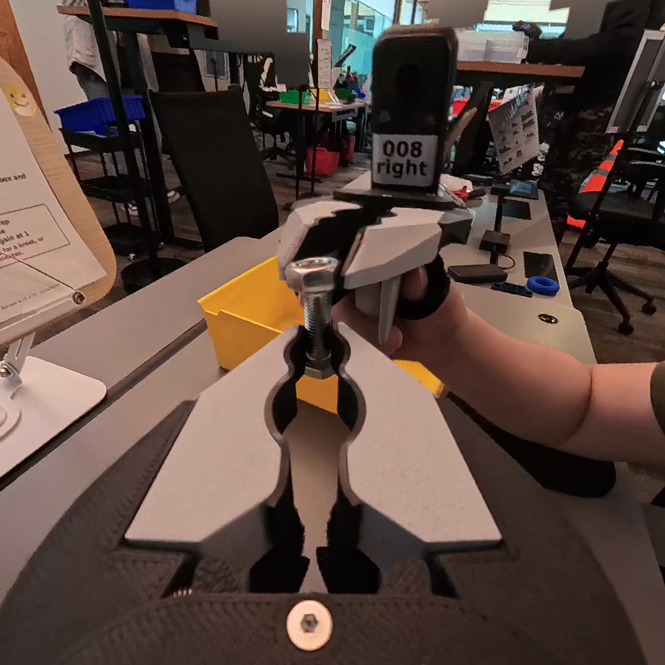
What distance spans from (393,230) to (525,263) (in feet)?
3.289

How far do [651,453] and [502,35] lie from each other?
199.4cm

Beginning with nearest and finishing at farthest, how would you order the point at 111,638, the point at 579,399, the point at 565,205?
the point at 111,638 < the point at 579,399 < the point at 565,205

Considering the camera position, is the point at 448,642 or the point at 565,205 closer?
the point at 448,642

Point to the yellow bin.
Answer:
[246, 315]

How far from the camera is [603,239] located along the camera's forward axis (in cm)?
208.8

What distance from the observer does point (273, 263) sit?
58.4 centimetres

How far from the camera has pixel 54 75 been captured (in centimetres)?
422.9

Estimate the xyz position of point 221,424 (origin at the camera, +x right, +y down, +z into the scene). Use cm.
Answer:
(-2.6, 2.2, 8.6)

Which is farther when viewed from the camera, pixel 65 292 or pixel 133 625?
pixel 65 292

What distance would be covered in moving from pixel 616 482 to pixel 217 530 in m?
0.488

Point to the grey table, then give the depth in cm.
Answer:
(143, 339), 55.3 cm

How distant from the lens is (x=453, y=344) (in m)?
0.294

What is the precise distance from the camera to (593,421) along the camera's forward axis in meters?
0.352

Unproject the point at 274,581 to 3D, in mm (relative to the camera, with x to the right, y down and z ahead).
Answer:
(-47, 202, 290)

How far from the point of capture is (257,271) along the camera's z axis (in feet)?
1.809

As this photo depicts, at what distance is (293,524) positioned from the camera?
33.0 centimetres

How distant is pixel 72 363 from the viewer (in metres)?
0.494

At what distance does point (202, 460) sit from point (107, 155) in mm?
3337
